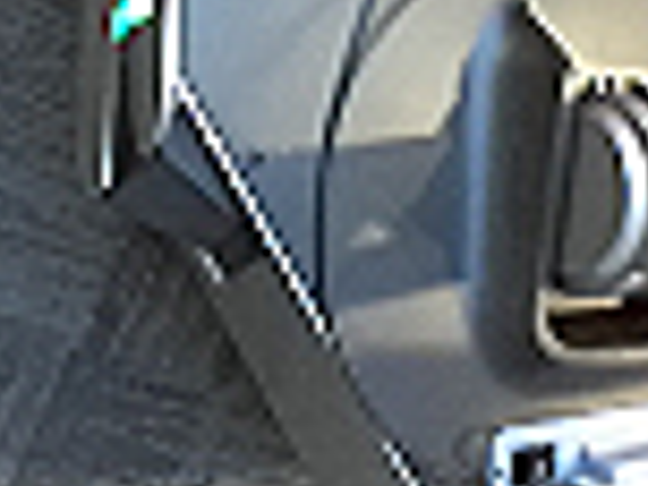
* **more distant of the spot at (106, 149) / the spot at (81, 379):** the spot at (81, 379)
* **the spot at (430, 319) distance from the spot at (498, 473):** 0.12 m
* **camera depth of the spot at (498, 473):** 0.50 m
